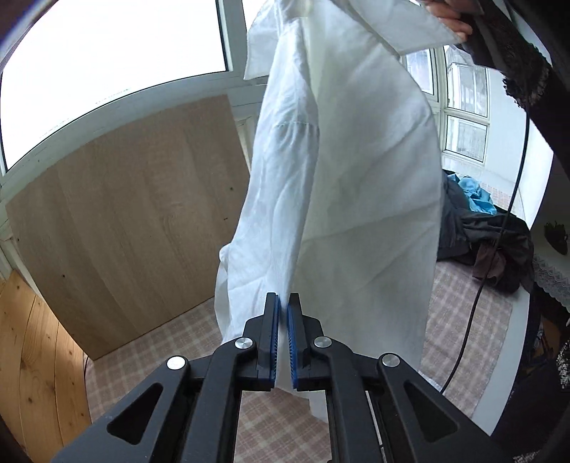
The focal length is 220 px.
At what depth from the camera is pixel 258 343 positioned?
0.08m

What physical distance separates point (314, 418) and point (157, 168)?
19.58 inches

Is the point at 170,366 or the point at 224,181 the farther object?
the point at 224,181

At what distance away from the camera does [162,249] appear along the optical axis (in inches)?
15.51

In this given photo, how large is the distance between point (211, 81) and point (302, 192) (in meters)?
0.44

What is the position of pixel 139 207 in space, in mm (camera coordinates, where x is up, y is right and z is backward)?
(63, -267, -348)

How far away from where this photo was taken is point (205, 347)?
362 mm

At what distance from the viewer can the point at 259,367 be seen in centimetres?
6.8

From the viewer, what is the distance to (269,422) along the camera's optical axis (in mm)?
242

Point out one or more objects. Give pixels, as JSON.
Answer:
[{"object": "white shirt", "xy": [341, 171]}, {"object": "black cable", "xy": [494, 251]}]

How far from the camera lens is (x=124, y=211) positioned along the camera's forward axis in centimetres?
33.2

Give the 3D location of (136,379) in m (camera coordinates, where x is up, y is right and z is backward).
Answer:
(-0.275, -0.287, -0.296)

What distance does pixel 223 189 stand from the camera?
1.422 ft

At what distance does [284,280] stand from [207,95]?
44.5 cm

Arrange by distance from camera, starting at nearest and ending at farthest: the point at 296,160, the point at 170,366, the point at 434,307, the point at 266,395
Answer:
the point at 170,366 < the point at 296,160 < the point at 266,395 < the point at 434,307

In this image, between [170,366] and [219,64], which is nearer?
[170,366]

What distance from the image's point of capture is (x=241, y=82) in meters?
0.40

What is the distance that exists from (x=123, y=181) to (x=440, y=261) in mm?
725
